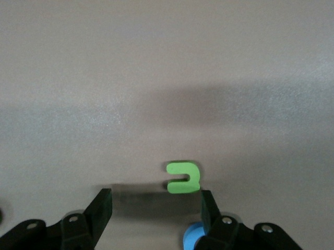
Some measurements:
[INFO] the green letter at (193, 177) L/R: Right
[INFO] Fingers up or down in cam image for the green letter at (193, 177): Up
